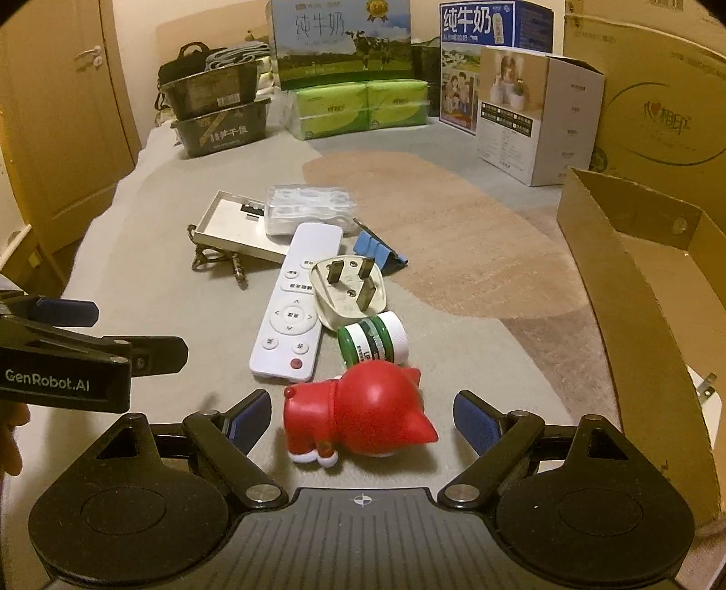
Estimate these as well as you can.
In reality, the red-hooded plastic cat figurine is 1.5 in wide.
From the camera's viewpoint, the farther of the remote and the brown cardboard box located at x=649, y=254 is the brown cardboard box.
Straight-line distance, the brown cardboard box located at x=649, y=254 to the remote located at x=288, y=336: 14.9 in.
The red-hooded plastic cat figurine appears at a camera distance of 5.2 in.
